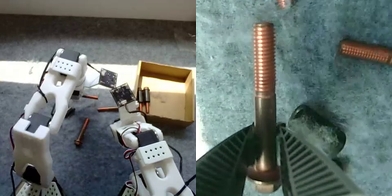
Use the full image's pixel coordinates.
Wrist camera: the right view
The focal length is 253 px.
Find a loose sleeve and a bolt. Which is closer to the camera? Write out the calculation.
Loose sleeve: at (317, 129), depth ≈ 15.9 cm
Bolt: at (264, 88), depth ≈ 11.6 cm
Compare the depths: 11.6 < 15.9
Closer to the camera: bolt
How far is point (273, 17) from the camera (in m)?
0.145
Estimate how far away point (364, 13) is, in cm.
14.3
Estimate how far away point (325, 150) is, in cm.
16.4
